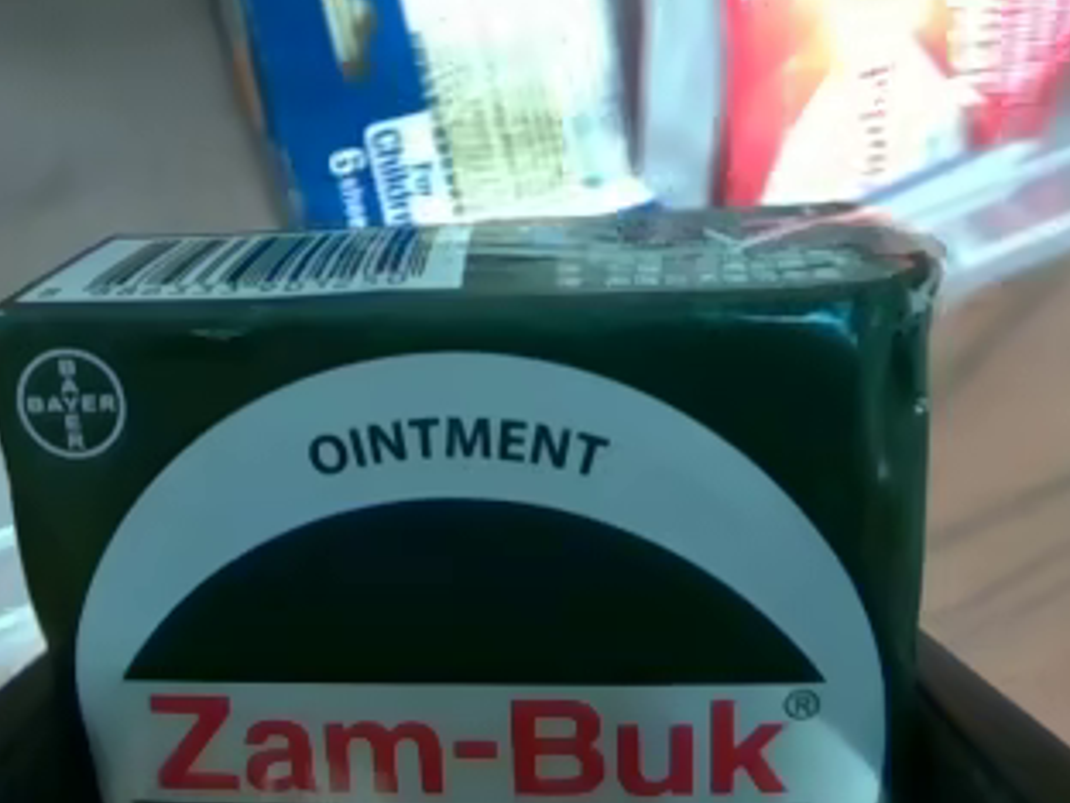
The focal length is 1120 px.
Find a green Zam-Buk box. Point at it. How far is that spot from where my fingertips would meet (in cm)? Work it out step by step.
Where the fingertips would meet: at (449, 692), depth: about 9.5 cm
Green Zam-Buk box: at (471, 482), depth: about 7.0 cm
Ahead = object depth - fingertip depth = 7.0 - 9.5 = -2.5 cm
Right of the fingertips: about 0.2 cm
Down from the fingertips: about -2.2 cm
Total distance = sqrt(ahead^2 + right^2 + down^2) = sqrt((-2.5)^2 + 0.2^2 + (-2.2)^2) = 3.3 cm
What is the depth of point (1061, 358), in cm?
31.4
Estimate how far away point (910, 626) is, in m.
0.072
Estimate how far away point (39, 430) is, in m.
0.073
